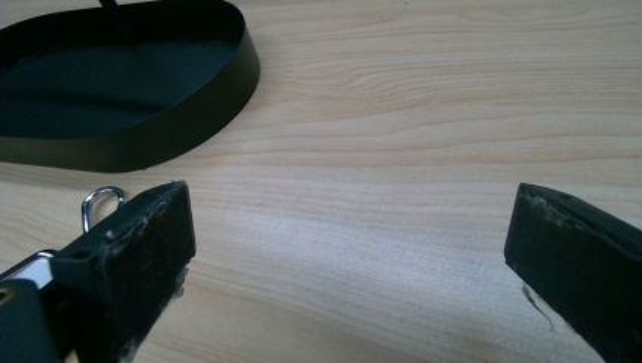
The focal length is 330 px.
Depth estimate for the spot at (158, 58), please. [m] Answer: 0.274 m
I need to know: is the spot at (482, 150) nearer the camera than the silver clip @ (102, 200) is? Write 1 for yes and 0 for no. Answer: 1
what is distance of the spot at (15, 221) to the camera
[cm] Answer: 18.9 cm
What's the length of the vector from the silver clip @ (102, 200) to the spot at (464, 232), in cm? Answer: 19.1 cm
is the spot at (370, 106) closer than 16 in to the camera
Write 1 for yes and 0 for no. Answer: 1
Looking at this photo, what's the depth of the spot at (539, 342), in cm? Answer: 10.5 cm
